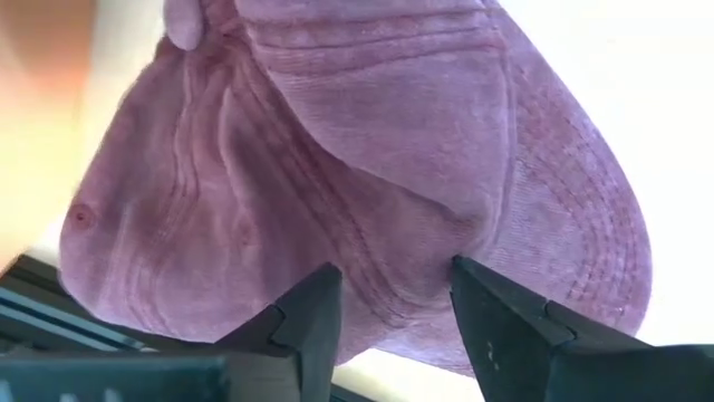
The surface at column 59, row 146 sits 6 in from the camera.
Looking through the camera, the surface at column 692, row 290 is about 8 in away.
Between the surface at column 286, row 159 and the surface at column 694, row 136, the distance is 7 in.
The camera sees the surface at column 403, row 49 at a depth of 4 in.
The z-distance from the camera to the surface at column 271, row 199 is 4 in.
